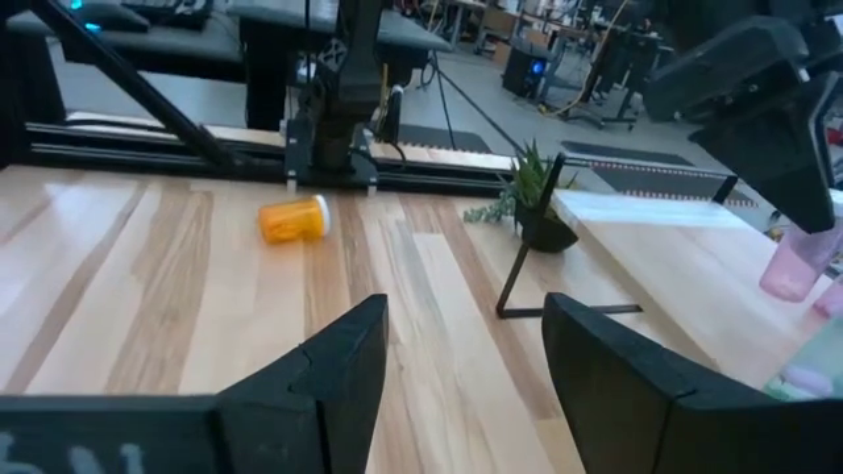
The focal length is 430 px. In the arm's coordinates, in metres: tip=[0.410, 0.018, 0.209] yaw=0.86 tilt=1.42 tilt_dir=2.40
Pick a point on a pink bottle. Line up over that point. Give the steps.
Pink bottle: pixel (806, 250)
Spot straight below the gripper: below the image
Error right in the image ≈ 0.205 m
Error up in the image ≈ 0.116 m
Image right, in the arm's axes = (cos(yaw), sin(yaw)) = (cos(0.86), sin(0.86)) = (0.652, 0.758)
Image up, in the arm's axes = (-sin(yaw), cos(yaw)) = (-0.758, 0.652)
Move = error right × image right + error up × image up = 0.205 × (0.652, 0.758) + 0.116 × (-0.758, 0.652) = (0.046, 0.231) m
Target = tip + move = (0.410, 0.018) + (0.046, 0.231) = (0.456, 0.249) m
Length of the move = √(0.046² + 0.231²) = 0.236 m
Lined up before the move (within 0.02 m)? 0.236 ≥ 0.02, so no
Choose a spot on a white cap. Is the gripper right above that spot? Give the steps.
White cap: pixel (320, 199)
Spot straight below the gripper: below the image
Error right in the image ≈ -0.105 m
Error up in the image ≈ 0.349 m
Image right, in the arm's axes = (cos(yaw), sin(yaw)) = (cos(0.86), sin(0.86)) = (0.652, 0.758)
Image up, in the arm's axes = (-sin(yaw), cos(yaw)) = (-0.758, 0.652)
Move = error right × image right + error up × image up = -0.105 × (0.652, 0.758) + 0.349 × (-0.758, 0.652) = (-0.333, 0.148) m
Target = tip + move = (0.410, 0.018) + (-0.333, 0.148) = (0.077, 0.166) m
Length of the move = √((-0.333)² + 0.148²) = 0.364 m
Lined up (within 0.02 m)? 0.364 ≥ 0.02, so no
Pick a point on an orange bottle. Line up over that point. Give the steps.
Orange bottle: pixel (291, 221)
Spot straight below the gripper: below the image
Error right in the image ≈ -0.132 m
Error up in the image ≈ 0.332 m
Image right, in the arm's axes = (cos(yaw), sin(yaw)) = (cos(0.86), sin(0.86)) = (0.652, 0.758)
Image up, in the arm's axes = (-sin(yaw), cos(yaw)) = (-0.758, 0.652)
Move = error right × image right + error up × image up = -0.132 × (0.652, 0.758) + 0.332 × (-0.758, 0.652) = (-0.338, 0.116) m
Target = tip + move = (0.410, 0.018) + (-0.338, 0.116) = (0.072, 0.134) m
Length of the move = √((-0.338)² + 0.116²) = 0.357 m
Lined up before the move (within 0.02 m)? 0.357 ≥ 0.02, so no
